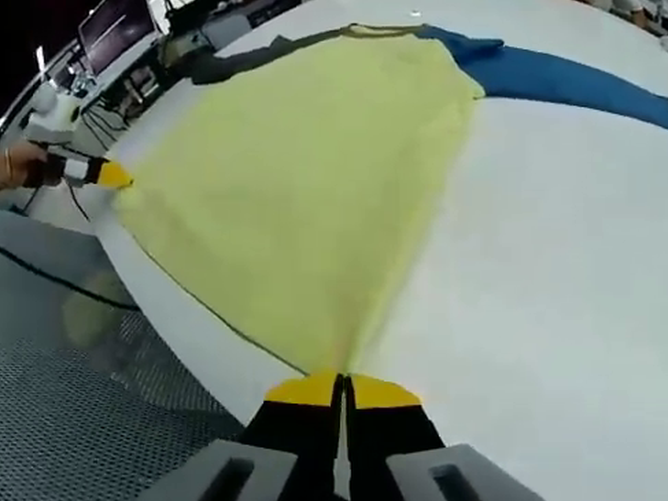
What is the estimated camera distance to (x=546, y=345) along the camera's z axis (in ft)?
0.346

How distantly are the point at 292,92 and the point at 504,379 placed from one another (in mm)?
321

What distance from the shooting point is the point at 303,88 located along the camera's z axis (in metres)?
0.286

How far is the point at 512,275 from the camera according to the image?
0.129 m

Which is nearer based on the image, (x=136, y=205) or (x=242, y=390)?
(x=242, y=390)

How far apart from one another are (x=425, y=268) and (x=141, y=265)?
23.3cm

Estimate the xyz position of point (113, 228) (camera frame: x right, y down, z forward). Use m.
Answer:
(-0.267, -0.025, 0.276)

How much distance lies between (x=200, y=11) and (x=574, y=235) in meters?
3.169

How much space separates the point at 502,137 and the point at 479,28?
0.291m

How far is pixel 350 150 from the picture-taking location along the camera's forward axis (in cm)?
20.7

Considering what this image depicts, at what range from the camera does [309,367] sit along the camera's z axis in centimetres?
13.7

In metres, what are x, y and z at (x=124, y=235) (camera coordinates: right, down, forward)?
(-0.230, -0.015, 0.258)

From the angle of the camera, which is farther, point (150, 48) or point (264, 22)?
point (264, 22)

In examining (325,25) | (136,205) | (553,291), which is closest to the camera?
(553,291)

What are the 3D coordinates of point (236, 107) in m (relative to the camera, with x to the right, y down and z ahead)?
(-0.120, -0.175, 0.313)

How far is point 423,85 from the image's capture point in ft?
0.747

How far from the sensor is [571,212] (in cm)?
13.3

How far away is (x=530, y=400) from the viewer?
0.315 ft

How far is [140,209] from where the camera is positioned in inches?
10.56

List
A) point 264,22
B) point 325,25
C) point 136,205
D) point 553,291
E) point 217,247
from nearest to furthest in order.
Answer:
point 553,291 < point 217,247 < point 136,205 < point 325,25 < point 264,22

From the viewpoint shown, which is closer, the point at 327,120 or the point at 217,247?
the point at 217,247

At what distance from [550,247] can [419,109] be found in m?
0.151

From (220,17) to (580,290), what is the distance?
103.40 inches
